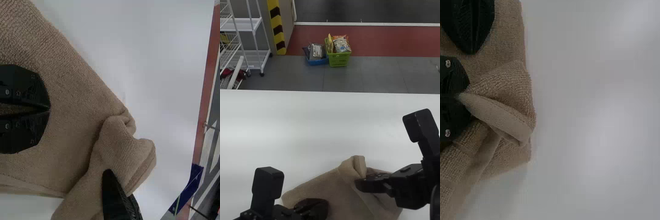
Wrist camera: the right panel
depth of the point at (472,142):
23.0 cm
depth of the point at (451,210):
21.8 cm
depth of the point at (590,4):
46.1 cm
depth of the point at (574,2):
43.8 cm
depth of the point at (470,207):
24.8 cm
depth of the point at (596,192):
33.3 cm
